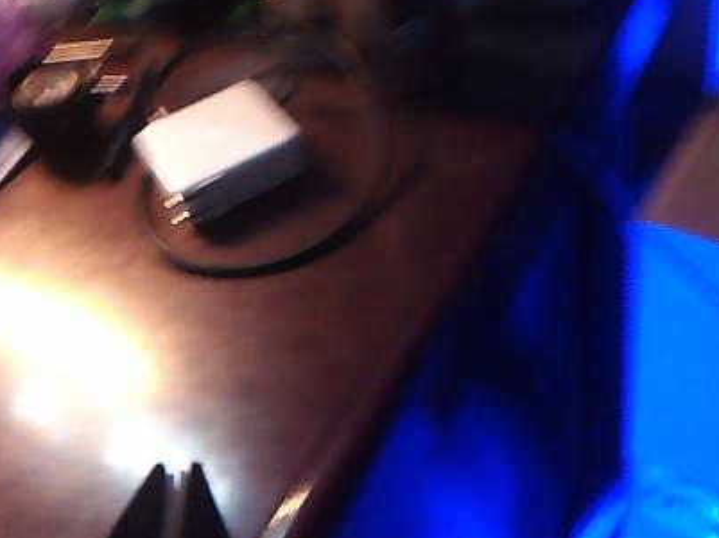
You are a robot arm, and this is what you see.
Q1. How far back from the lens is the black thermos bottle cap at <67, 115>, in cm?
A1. Relative to the camera, the black thermos bottle cap at <67, 115> sits at a depth of 54.1 centimeters.

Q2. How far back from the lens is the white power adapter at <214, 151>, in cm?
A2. Relative to the camera, the white power adapter at <214, 151> sits at a depth of 46.1 centimeters.

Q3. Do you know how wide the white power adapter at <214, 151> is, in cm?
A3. Width-wise, the white power adapter at <214, 151> comes in at 8.7 centimeters.

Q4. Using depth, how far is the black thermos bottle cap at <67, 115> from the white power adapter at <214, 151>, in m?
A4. Measured point to point, the black thermos bottle cap at <67, 115> and the white power adapter at <214, 151> are 0.131 meters apart.

